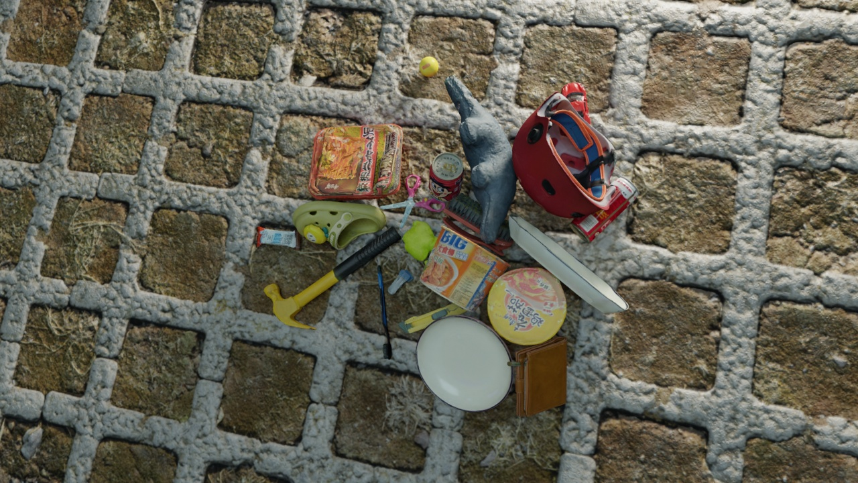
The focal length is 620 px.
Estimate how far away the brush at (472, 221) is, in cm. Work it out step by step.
Edges: (445, 204), (512, 242)
Physical span across the line of sight ≈ 14.9 cm
Apparent span = √((512 − 445)² + (242 − 204)²) = 77 px
Distance from the camera = focal length × physical span ÷ apparent span = 620 × 14.9 ÷ 77 = 120.0 cm
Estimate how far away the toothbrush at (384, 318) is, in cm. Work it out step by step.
Edges: (381, 266), (388, 359)
Physical span across the line of sight ≈ 18.6 cm
Apparent span = √((388 − 381)² + (359 − 266)²) = 93 px
Distance from the camera = focal length × physical span ÷ apparent span = 620 × 18.6 ÷ 93 = 124.0 cm
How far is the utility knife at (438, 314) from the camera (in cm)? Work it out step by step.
Edges: (403, 331), (472, 311)
Physical span across the line of sight ≈ 14.0 cm
Apparent span = √((472 − 403)² + (331 − 311)²) = 72 px
Distance from the camera = focal length × physical span ÷ apparent span = 620 × 14.0 ÷ 72 = 120.6 cm
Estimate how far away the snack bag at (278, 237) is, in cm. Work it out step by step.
Edges: (256, 236), (300, 239)
Physical span across the line of sight ≈ 9.2 cm
Apparent span = √((300 − 256)² + (239 − 236)²) = 44 px
Distance from the camera = focal length × physical span ÷ apparent span = 620 × 9.2 ÷ 44 = 129.6 cm
